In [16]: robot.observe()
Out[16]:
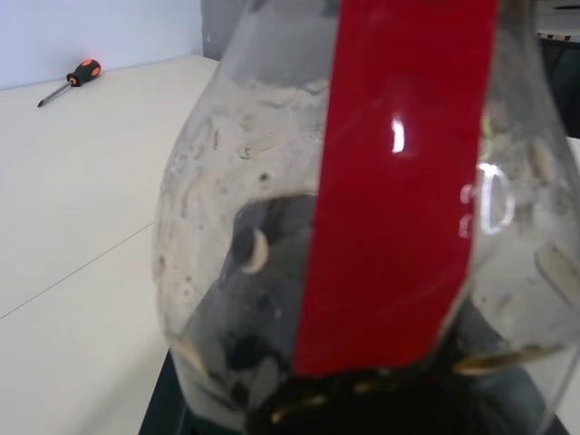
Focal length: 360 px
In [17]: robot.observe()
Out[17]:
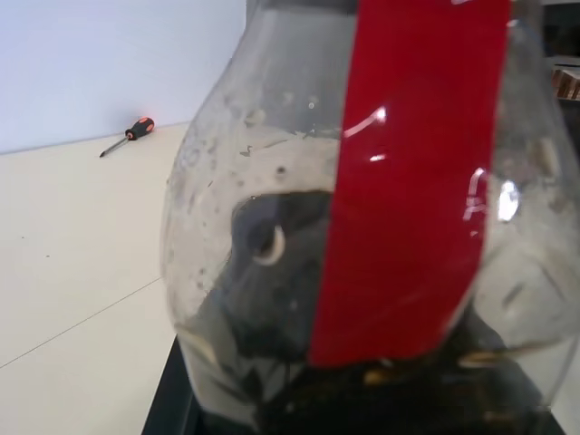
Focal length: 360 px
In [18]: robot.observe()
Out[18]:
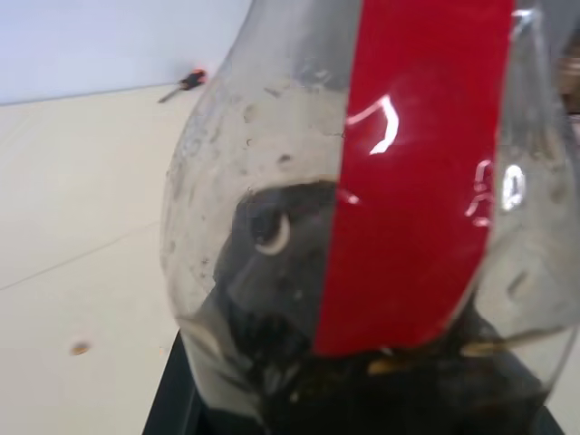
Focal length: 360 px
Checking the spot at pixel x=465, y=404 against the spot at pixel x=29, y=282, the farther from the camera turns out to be the spot at pixel x=29, y=282.
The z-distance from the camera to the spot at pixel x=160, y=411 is 0.065 m.
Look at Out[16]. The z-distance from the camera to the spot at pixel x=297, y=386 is 0.068 m.
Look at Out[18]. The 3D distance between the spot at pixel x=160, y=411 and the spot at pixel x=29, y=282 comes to 0.233 m.
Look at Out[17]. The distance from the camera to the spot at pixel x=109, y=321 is 0.258 m.
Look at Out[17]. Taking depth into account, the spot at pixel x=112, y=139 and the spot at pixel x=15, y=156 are 0.150 m apart.
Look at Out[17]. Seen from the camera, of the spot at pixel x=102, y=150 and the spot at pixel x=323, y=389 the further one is the spot at pixel x=102, y=150.
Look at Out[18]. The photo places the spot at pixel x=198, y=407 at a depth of 0.062 m.
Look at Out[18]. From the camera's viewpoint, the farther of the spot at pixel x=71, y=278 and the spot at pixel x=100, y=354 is the spot at pixel x=71, y=278.
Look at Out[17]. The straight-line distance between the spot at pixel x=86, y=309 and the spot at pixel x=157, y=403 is 0.231 m.
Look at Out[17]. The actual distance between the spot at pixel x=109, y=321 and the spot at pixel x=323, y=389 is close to 0.247 m.
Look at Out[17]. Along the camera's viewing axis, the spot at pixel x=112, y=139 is 0.622 m out.
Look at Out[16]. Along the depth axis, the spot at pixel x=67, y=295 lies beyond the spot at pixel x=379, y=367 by 0.158 m.
